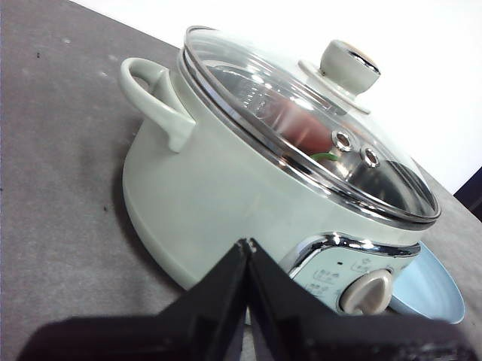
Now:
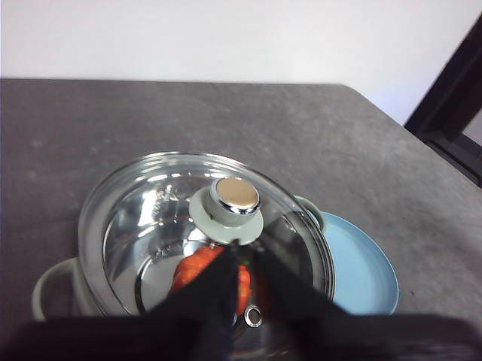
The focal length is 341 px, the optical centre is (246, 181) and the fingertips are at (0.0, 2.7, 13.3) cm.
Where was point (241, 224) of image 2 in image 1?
[358, 88]
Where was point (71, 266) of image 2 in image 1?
[162, 72]
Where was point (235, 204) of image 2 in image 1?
[360, 57]
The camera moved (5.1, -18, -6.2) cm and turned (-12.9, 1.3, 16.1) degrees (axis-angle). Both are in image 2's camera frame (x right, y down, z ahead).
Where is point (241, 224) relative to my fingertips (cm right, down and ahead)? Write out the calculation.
Match in image 1: (358, 88)
Lens distortion: small
Without the rotation = (358, 88) rotated by (12.9, -1.3, -16.1) degrees = (316, -30)
Parallax in y = -30 − 224 = -254 px
Pixels from centre = -30 − 181 = -211 px
Depth = (focal length × move down − pixels from centre × move ahead) ÷ parallax = (341 × (-18) − (-211) × (-6.2)) ÷ (-254) = (-6138 − 1308.2) ÷ (-254) = -7446.2 ÷ (-254) = 29.3 cm
Right of the camera = (x − centre x) × depth ÷ focal length = (241 − 246) × 29.3 ÷ 341 = -0.4 cm
Down from the camera = (y − centre y) × depth ÷ focal length = (224 − 181) × 29.3 ÷ 341 = 3.7 cm
From the fingertips = (right, down, depth) − fingertips = (-0.4, 3.7, 29.3) − (0.0, 2.7, 13.3) = (-0.4, 1.0, 16.0) cm
Between the fingers? no
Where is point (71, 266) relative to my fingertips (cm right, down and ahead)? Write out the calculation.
Match in image 1: (162, 72)
Lens distortion: small
Without the rotation = (162, 72) rotated by (12.9, -1.3, -16.1) degrees = (104, 12)
Parallax in y = 12 − 266 = -254 px
Pixels from centre = 12 − 181 = -169 px
Depth = (focal length × move down − pixels from centre × move ahead) ÷ parallax = (341 × (-18) − (-169) × (-6.2)) ÷ (-254) = (-6138 − 1047.8) ÷ (-254) = -7185.8 ÷ (-254) = 28.3 cm
Right of the camera = (x − centre x) × depth ÷ focal length = (71 − 246) × 28.3 ÷ 341 = -14.5 cm
Down from the camera = (y − centre y) × depth ÷ focal length = (266 − 181) × 28.3 ÷ 341 = 7.1 cm
From the fingertips = (right, down, depth) − fingertips = (-14.5, 7.1, 28.3) − (0.0, 2.7, 13.3) = (-14.5, 4.4, 15.0) cm
Between the fingers? no
